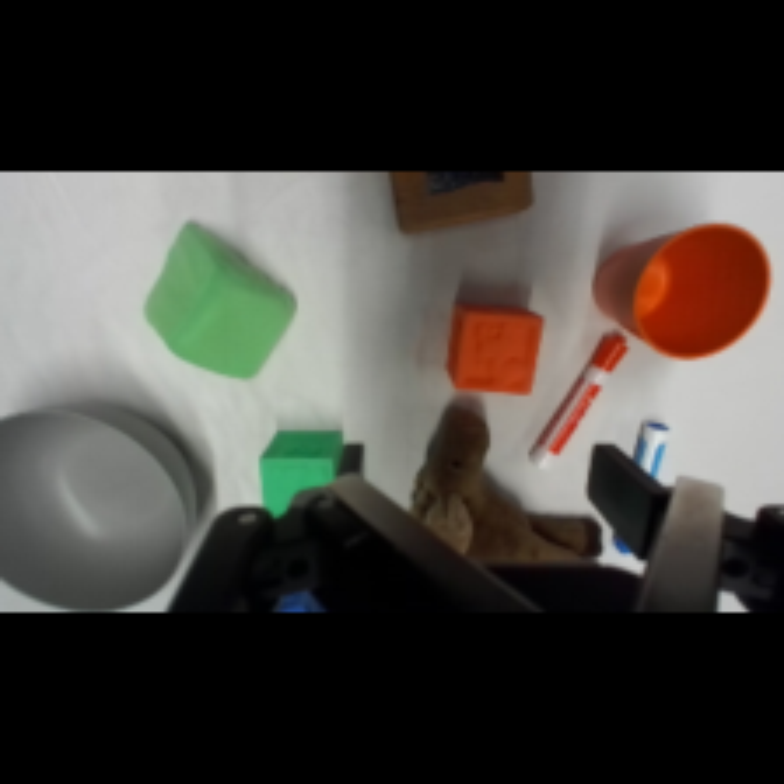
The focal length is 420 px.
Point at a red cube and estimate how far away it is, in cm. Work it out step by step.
Pixel: (498, 344)
Edge pixels: (491, 389), (497, 309)
Apparent span = sqrt((497 - 491)^2 + (389 - 309)^2) = 80 px
Actual span ≈ 5.6 cm
Depth = focal length * actual span / apparent span = 420 * 5.6 / 80 = 29.4 cm
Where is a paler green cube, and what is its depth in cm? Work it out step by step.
Pixel: (218, 302)
Edge pixels: (182, 359), (246, 258)
Apparent span = sqrt((246 - 182)^2 + (359 - 258)^2) = 120 px
Actual span ≈ 8.6 cm
Depth = focal length * actual span / apparent span = 420 * 8.6 / 120 = 30.1 cm
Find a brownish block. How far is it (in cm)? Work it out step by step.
Pixel: (460, 197)
Edge pixels: (397, 203), (530, 203)
Apparent span = 530 - 397 = 133 px
Actual span ≈ 8.7 cm
Depth = focal length * actual span / apparent span = 420 * 8.7 / 133 = 27.5 cm
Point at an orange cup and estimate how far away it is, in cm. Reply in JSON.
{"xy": [687, 288], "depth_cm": 30.9}
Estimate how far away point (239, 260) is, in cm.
31.1
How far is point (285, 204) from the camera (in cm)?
31.4
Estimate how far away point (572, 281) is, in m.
0.33
